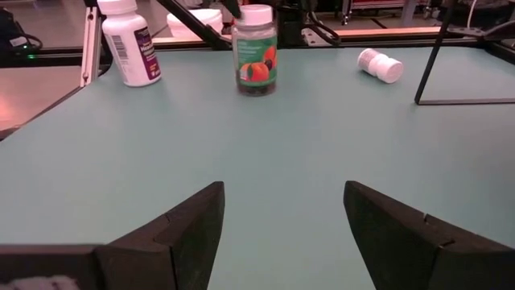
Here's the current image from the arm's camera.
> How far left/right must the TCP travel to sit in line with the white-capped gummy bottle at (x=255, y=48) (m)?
0.014 m left
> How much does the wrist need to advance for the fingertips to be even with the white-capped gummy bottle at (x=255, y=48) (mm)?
263 mm
